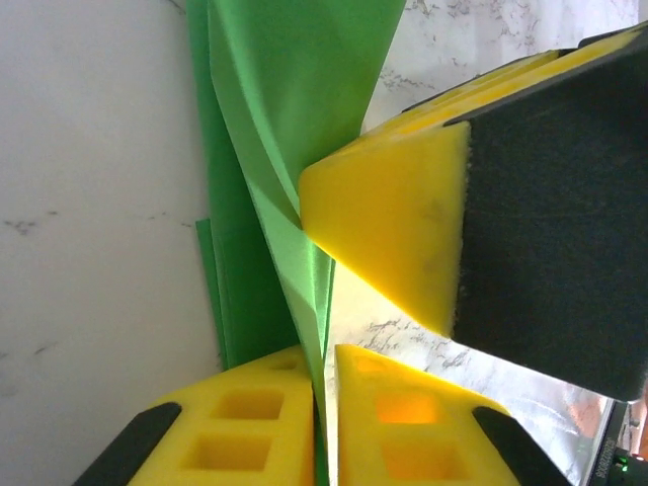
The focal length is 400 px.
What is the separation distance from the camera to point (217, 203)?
0.079m

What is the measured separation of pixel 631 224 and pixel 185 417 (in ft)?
0.234

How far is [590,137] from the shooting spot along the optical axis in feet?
0.171

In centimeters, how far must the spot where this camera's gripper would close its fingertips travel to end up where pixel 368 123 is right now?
6.7

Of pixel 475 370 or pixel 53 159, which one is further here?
pixel 475 370

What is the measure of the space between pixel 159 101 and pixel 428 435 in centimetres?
7.2

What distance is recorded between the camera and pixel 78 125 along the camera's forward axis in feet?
0.205

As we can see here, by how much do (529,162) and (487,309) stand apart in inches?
0.93

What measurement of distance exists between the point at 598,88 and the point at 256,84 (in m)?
0.058

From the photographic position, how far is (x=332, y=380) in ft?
0.348

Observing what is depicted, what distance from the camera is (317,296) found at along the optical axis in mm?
96

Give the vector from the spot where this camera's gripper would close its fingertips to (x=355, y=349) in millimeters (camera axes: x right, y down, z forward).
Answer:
(6, -6, -9)

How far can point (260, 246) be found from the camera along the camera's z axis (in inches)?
3.38

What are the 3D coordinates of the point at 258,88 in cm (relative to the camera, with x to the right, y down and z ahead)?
(-1.3, -3.1, 8.0)

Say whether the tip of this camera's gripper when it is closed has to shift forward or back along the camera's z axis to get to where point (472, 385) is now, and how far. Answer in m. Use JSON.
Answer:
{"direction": "forward", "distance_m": 0.072}

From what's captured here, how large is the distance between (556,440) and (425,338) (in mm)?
194

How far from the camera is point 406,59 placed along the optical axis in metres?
0.124

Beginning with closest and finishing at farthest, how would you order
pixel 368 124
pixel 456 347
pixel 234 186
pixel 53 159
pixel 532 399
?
pixel 53 159
pixel 234 186
pixel 368 124
pixel 456 347
pixel 532 399

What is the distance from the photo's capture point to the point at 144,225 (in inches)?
2.77

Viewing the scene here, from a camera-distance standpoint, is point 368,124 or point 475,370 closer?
point 368,124

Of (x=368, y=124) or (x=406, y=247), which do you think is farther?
(x=368, y=124)

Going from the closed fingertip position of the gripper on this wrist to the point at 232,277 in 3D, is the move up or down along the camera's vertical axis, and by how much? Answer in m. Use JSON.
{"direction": "up", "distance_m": 0.022}

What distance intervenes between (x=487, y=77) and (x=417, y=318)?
0.066m

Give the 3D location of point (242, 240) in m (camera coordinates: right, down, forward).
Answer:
(-0.017, 0.000, 0.082)

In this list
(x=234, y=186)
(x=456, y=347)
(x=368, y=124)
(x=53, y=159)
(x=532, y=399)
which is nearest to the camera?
(x=53, y=159)

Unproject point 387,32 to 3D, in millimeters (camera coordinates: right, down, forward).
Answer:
(17, -54, 102)

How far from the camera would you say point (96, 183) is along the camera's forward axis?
65 mm
